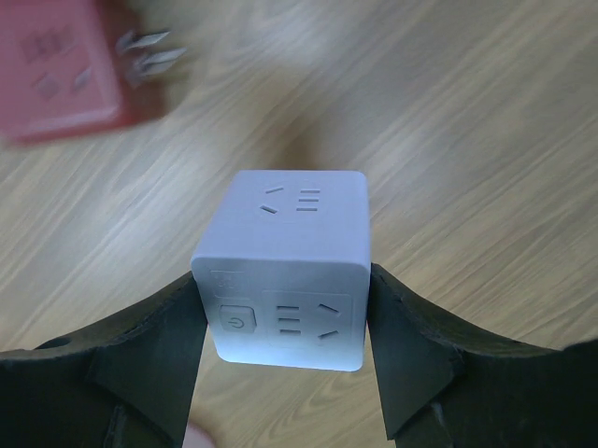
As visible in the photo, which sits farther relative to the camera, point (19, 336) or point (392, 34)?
point (19, 336)

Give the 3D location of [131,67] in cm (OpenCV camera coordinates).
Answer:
(-7.1, -6.7, 15.4)

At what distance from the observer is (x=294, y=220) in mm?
130

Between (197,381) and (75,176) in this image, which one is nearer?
(75,176)

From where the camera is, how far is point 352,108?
0.212 metres

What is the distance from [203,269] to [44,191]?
0.158 metres

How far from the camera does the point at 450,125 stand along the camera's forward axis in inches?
8.62

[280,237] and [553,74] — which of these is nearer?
[280,237]

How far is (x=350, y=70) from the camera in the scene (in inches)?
8.06

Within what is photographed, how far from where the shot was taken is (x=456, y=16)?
0.652 feet

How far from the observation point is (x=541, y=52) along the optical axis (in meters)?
0.208

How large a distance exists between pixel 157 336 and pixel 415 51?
0.639 ft

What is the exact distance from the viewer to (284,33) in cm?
19.6

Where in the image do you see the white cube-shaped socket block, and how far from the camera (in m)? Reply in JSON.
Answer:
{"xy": [290, 272], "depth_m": 0.115}

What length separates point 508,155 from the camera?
0.747ft

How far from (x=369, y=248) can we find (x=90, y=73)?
12.8cm

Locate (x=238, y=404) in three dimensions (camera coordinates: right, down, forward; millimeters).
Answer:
(-48, 137, 282)

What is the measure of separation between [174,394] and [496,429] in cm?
8.3

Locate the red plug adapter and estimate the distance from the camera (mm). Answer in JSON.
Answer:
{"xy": [66, 70], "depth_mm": 143}
